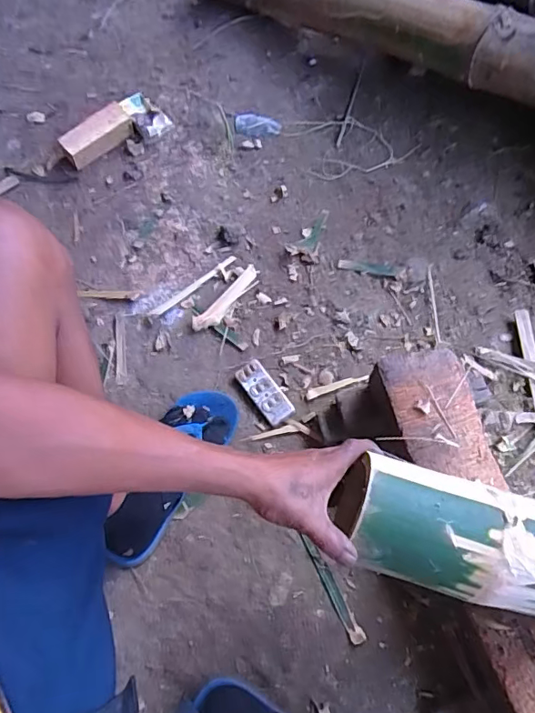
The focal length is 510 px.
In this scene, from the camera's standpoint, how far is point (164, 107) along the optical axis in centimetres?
101.3

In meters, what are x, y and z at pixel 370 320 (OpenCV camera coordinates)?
(0.163, -0.056, 0.815)

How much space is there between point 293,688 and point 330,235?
2.258ft

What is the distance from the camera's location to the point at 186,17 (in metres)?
1.110

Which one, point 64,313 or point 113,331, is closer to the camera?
point 64,313

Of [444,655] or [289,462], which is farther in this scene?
[444,655]

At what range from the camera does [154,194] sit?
932mm

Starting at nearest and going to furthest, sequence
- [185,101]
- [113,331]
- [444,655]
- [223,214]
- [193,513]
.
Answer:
1. [444,655]
2. [193,513]
3. [113,331]
4. [223,214]
5. [185,101]

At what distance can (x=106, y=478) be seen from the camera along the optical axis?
0.364 meters

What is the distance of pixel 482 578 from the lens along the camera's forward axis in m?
0.442

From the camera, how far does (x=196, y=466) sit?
40.9cm

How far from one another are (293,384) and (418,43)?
2.093 feet

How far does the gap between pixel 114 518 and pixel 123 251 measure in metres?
0.470

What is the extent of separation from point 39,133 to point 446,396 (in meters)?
0.871

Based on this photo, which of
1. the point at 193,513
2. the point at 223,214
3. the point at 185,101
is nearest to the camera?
the point at 193,513

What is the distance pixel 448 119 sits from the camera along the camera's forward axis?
3.282ft

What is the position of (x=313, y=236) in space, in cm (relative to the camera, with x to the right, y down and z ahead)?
(7.9, -20.4, 89.8)

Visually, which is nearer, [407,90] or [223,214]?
[223,214]

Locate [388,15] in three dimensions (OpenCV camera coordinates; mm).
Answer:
(211, -591, 940)

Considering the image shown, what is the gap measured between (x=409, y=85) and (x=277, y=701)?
3.513 ft

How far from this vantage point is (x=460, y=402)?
62.8 centimetres

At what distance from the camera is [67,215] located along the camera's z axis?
0.929 m

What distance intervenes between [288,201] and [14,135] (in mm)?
531
